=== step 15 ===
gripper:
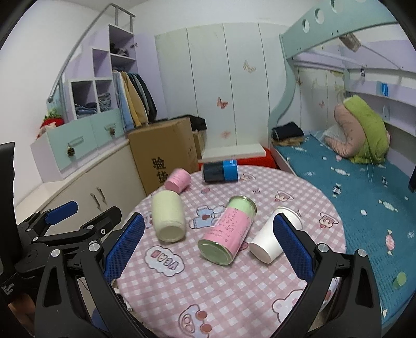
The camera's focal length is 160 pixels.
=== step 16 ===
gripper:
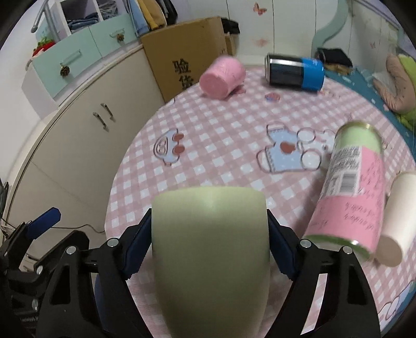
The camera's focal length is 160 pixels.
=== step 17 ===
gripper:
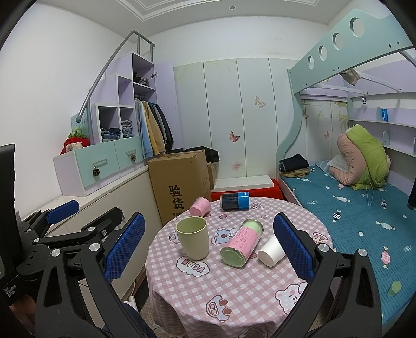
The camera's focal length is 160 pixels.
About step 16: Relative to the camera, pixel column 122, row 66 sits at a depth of 63.9 centimetres.
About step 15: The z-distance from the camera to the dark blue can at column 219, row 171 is 48.6 centimetres.
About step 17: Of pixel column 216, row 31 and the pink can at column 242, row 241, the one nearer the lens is the pink can at column 242, row 241.
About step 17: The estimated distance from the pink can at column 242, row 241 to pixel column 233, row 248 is 2.9 centimetres.
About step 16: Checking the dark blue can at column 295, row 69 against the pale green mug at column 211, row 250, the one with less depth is the pale green mug.
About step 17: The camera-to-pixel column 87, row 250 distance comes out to 6.0 centimetres.
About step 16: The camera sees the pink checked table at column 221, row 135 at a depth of 21.0 centimetres.
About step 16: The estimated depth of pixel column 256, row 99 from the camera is 24.5 centimetres.
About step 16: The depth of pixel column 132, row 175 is 20.0 centimetres.
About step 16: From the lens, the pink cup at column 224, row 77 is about 22.2 centimetres away.
